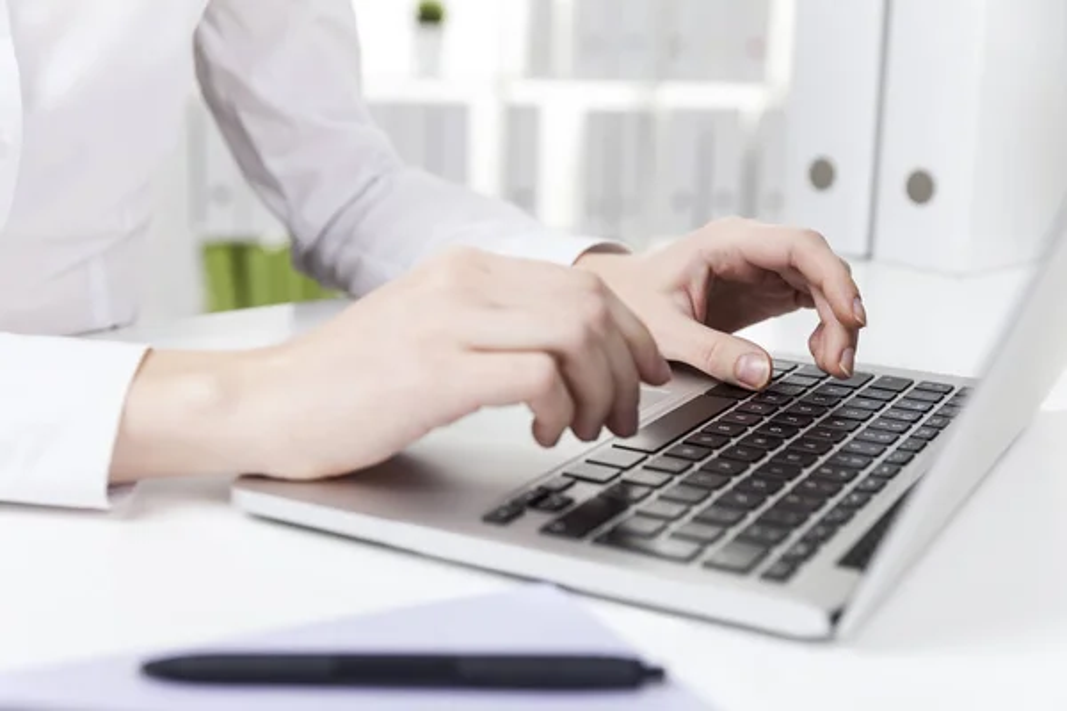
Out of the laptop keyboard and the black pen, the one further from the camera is the laptop keyboard.
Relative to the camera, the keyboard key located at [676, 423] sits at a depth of 33.7 in.
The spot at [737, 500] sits 29.3 in from the camera.
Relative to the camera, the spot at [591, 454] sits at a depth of 31.5 in.
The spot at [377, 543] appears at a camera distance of 29.5 in.
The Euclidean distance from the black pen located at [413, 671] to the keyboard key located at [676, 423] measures 10.1 in.
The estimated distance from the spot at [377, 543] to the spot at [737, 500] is 5.0 in.
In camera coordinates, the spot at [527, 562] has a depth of 27.9 in.
